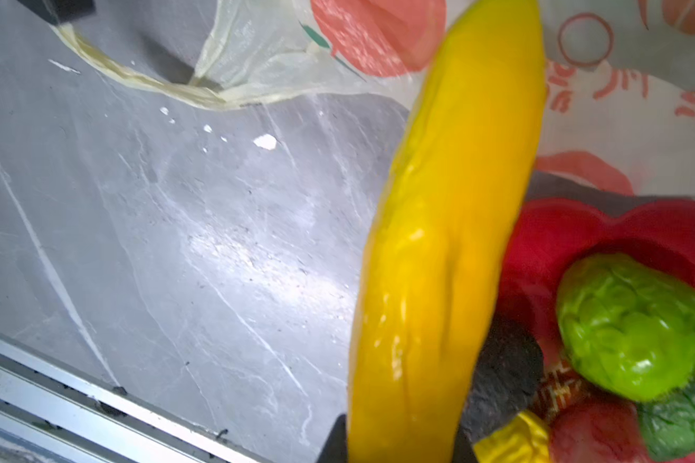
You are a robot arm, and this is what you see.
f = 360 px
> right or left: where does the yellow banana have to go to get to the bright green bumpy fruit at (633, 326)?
right
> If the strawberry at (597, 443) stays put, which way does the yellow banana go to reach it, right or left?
right
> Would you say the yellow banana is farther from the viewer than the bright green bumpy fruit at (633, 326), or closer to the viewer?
closer
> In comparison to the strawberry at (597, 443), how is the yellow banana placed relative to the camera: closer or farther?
closer
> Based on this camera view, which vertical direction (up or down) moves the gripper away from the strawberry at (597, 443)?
up
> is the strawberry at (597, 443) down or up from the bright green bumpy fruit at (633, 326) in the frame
down
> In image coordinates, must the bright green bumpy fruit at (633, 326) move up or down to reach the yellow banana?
up
